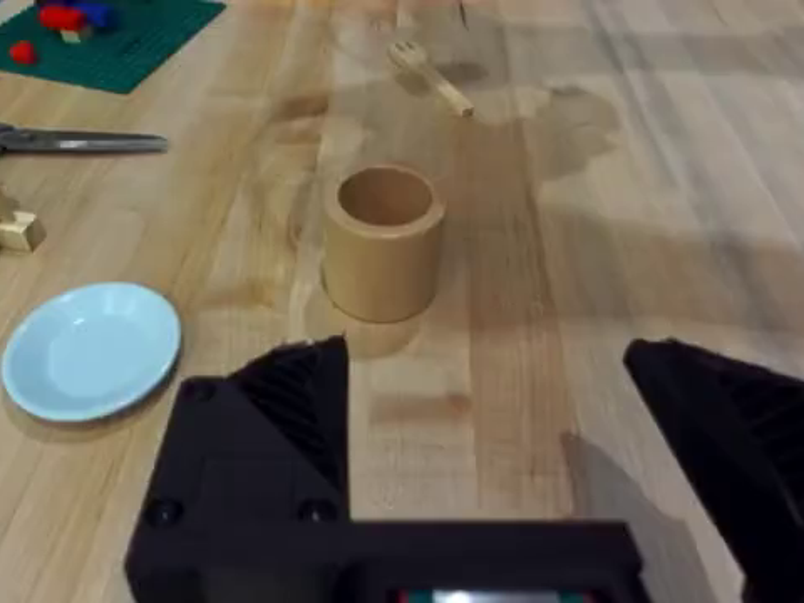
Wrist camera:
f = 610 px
1. How wide do my fingers need to spread to hold the container?
7.8 centimeters
2. Along the viewing direction, how far away is the fork?
45.9 centimeters
3. Depth to the container, please.
28.7 centimeters
